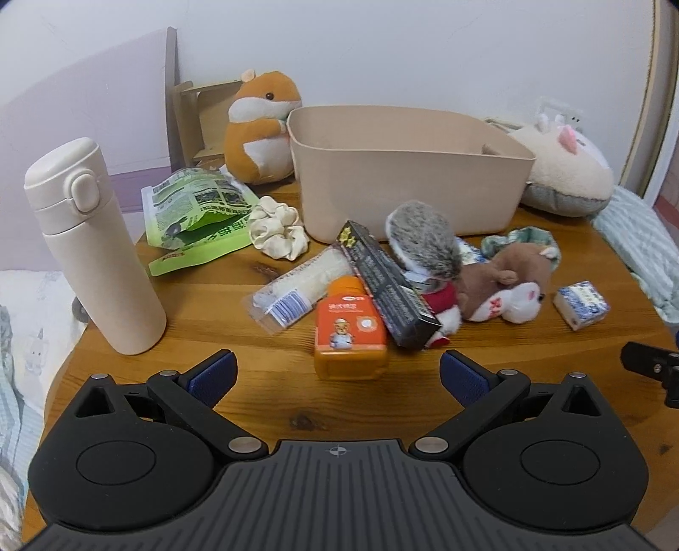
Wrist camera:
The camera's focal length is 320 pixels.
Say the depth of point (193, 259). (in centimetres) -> 32.6
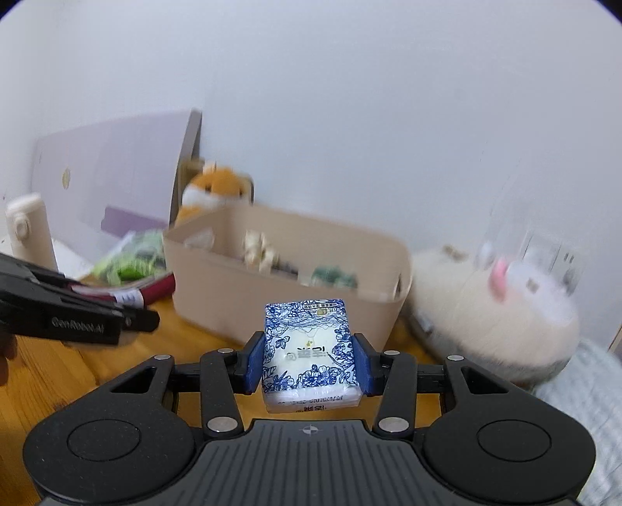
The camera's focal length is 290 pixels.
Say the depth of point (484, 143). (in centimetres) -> 42.8
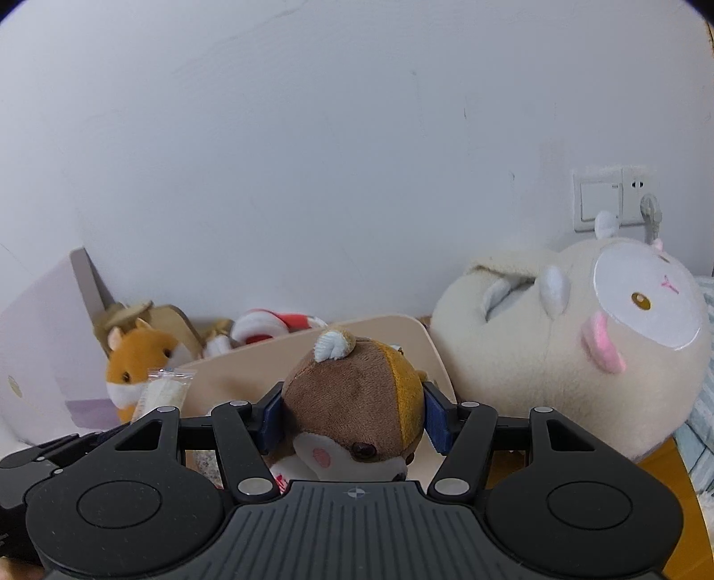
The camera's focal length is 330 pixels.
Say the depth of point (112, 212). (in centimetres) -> 41.5
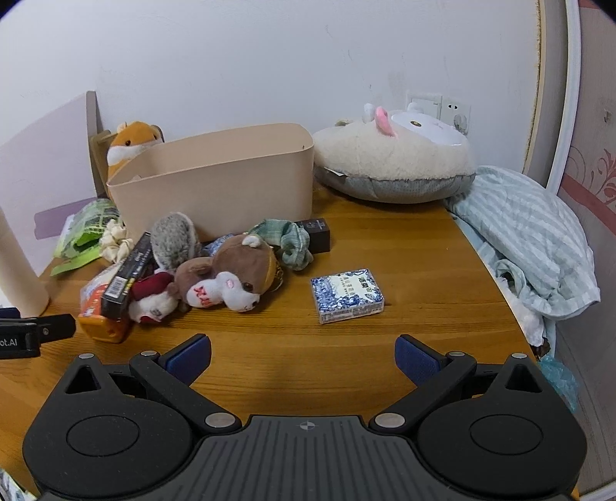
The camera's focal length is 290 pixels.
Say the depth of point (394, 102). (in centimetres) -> 56.0
